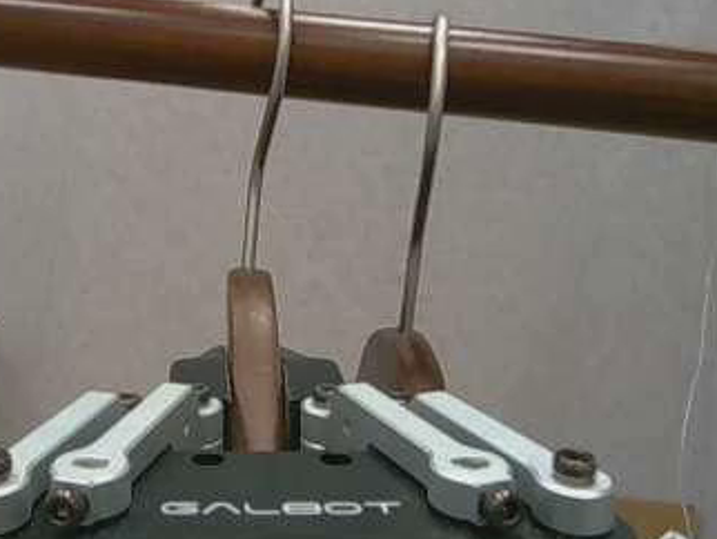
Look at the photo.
Distance from camera to the spot at pixel <551, 359>: does it exceed 240 cm? Write 1 for yes and 0 for no.
0
farther from camera: the spot at pixel <698, 355> or the spot at pixel <92, 23>?
The spot at pixel <698, 355>.
How far away does the spot at pixel <10, 301> sit from the point where this was shot in centimetres? No need to be exact.
90 cm.
